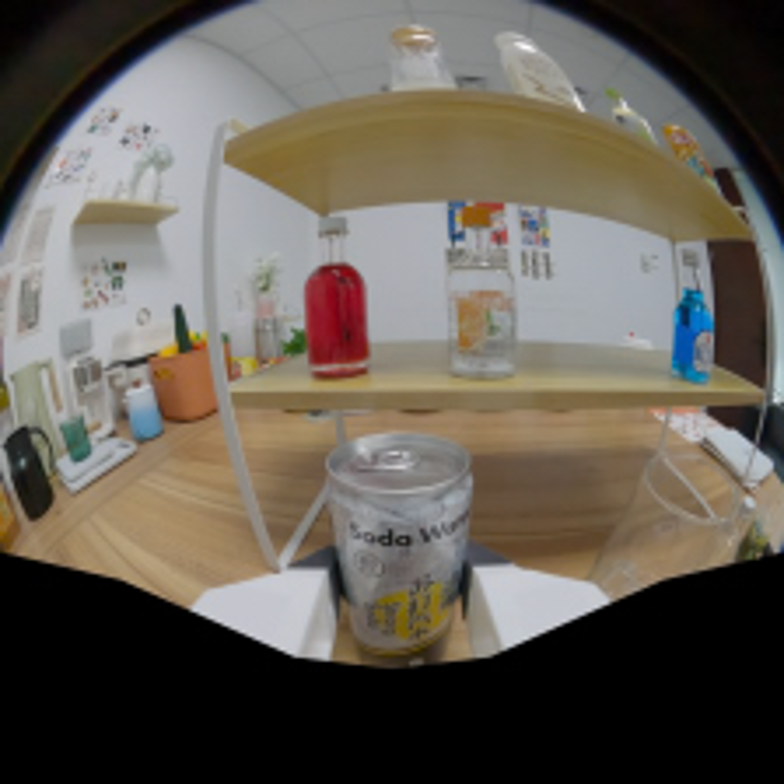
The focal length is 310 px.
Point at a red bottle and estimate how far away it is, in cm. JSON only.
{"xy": [337, 313], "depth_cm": 16.6}
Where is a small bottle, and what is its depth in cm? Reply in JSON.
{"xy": [481, 285], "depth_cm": 14.4}
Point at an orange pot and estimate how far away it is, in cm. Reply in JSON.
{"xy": [183, 386], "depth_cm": 53.5}
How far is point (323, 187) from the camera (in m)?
0.227
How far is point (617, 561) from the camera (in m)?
0.088
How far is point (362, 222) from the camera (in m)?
1.798
